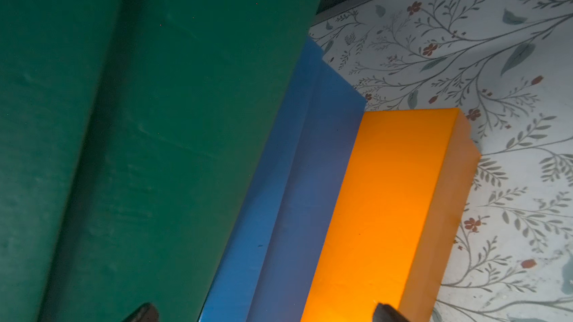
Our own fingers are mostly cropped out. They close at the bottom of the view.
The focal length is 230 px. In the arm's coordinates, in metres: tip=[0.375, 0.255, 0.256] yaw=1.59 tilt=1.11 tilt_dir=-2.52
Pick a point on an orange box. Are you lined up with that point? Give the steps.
Orange box: at (414, 158)
Going straight down, the gripper lands at: (419, 299)
Error right in the picture ≈ 0.034 m (as if seen from straight overhead; perspective puts the point's pixel left of the landing spot)
Error up in the picture ≈ 0.100 m
Picture right, in the arm's axes = (cos(yaw), sin(yaw)) = (cos(1.59), sin(1.59)) = (-0.019, 1.000)
Picture up, in the arm's axes = (-sin(yaw), cos(yaw)) = (-1.000, -0.019)
Move = error right * picture right + error up * picture up = 0.034 * (-0.019, 1.000) + 0.100 * (-1.000, -0.019) = (-0.101, 0.032) m
New position = tip + move = (0.375, 0.255) + (-0.101, 0.032) = (0.274, 0.287) m
Distance to move = sqrt((-0.101)^2 + 0.032^2) = 0.106 m
Lined up (within 0.02 m)? 0.106 >= 0.02, so no
